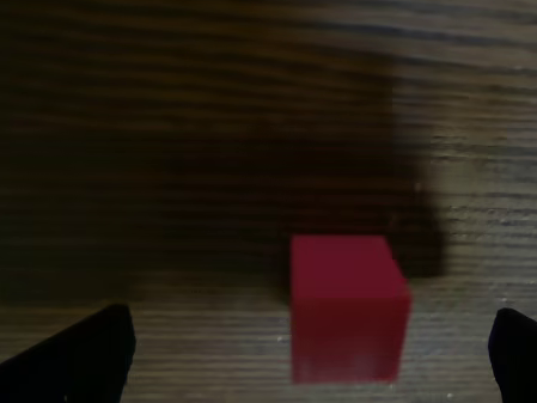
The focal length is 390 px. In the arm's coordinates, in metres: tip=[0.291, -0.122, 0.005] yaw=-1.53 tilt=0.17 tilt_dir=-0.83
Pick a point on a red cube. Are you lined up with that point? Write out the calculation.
Red cube: pixel (348, 307)
Spot straight below the gripper: (308, 332)
Gap right in the picture ≈ 0.009 m
Gap up in the picture ≈ 0.014 m
Picture right, in the arm's axes = (cos(yaw), sin(yaw)) = (cos(-1.53), sin(-1.53)) = (0.041, -0.999)
Picture up, in the arm's axes = (-sin(yaw), cos(yaw)) = (0.999, 0.041)
Move = gap right · picture right + gap up · picture up = 0.009 · (0.041, -0.999) + 0.014 · (0.999, 0.041) = (0.014, -0.008) m
New position = tip + move = (0.291, -0.122) + (0.014, -0.008) = (0.305, -0.130) m
Length of the move = √(0.014² + (-0.008)²) = 0.016 m
Lined up (within 0.02 m)? 0.016 < 0.02, so yes
